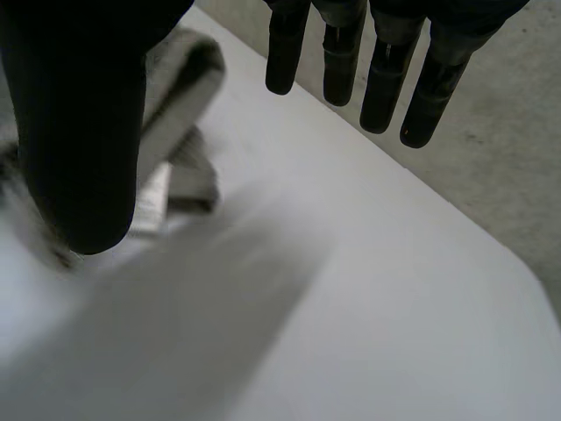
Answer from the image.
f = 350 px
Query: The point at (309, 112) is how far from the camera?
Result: about 556 mm
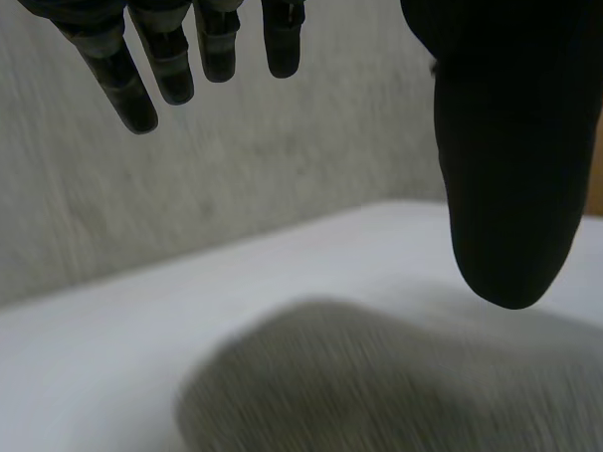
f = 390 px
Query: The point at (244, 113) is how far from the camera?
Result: about 680 mm
